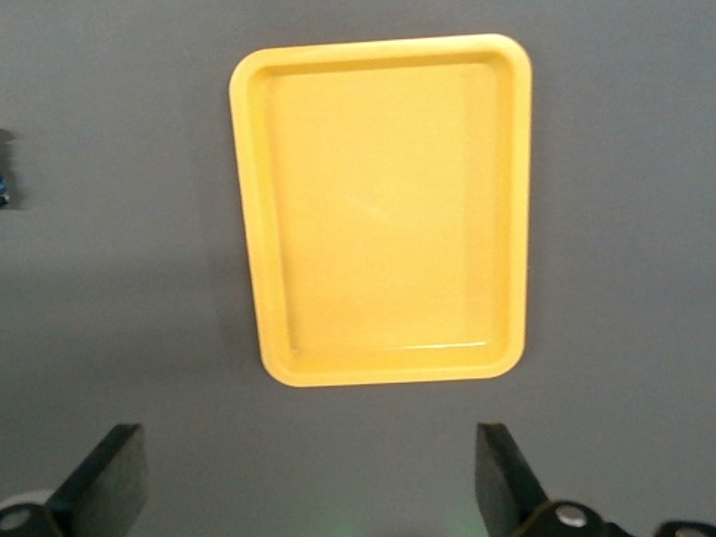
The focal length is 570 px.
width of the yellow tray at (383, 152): 268 mm
